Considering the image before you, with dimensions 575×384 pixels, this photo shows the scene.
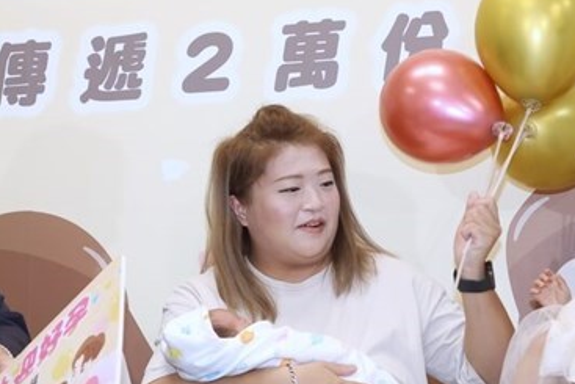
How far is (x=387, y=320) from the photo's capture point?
236 centimetres

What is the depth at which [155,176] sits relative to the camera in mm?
3138

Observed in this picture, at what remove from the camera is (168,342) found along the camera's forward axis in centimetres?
213

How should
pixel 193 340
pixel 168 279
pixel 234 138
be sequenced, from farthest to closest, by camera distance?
1. pixel 168 279
2. pixel 234 138
3. pixel 193 340

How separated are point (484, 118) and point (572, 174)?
221 mm

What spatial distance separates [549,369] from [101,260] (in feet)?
4.10

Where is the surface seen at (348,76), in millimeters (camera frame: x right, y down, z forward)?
(144, -275, 3070)

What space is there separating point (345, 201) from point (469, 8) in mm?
762

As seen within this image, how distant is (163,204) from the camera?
3119mm

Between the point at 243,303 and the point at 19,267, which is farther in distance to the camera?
the point at 19,267

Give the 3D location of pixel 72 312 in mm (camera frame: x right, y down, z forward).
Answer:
(-349, 196, 2051)

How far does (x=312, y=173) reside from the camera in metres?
2.42

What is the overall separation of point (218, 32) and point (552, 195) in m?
0.90

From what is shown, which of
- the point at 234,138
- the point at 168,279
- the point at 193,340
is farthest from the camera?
the point at 168,279

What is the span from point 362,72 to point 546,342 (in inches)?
37.9

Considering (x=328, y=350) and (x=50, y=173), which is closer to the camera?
(x=328, y=350)

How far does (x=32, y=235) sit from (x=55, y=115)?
1.03 feet

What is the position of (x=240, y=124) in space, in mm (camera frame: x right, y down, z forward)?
(-115, -163, 3114)

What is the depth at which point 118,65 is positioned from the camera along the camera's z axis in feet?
10.5

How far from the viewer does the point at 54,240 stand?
3167 millimetres

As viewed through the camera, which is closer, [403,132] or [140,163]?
[403,132]

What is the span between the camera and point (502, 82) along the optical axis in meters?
2.55

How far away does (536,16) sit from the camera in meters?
2.47
